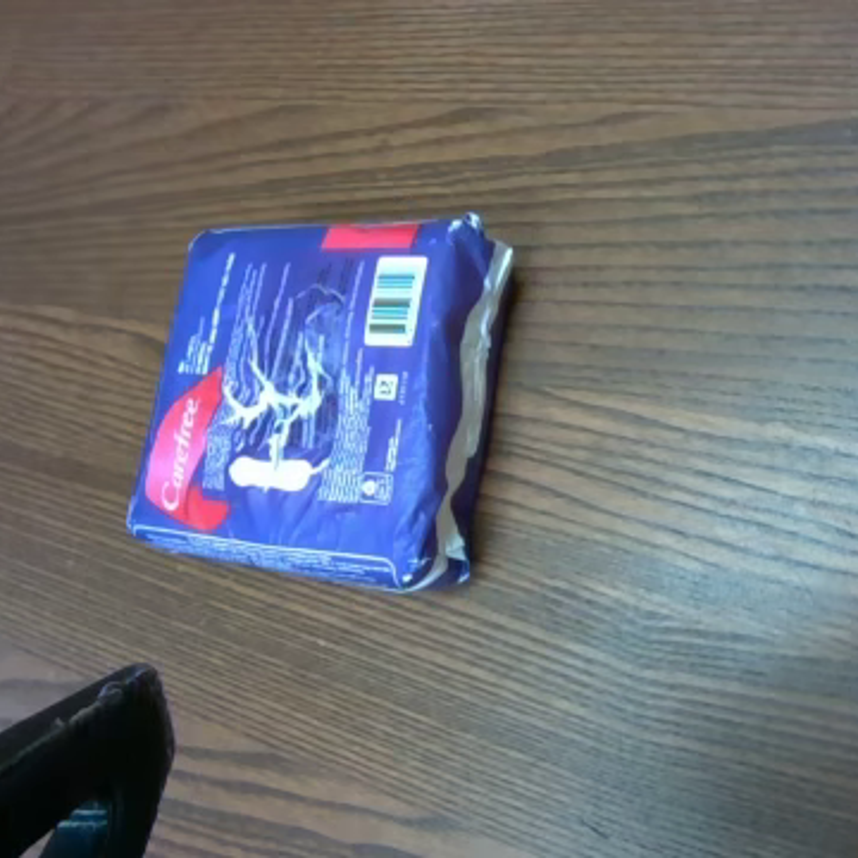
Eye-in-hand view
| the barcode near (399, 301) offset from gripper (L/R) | 0.049 m left |
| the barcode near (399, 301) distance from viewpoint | 0.264 m |
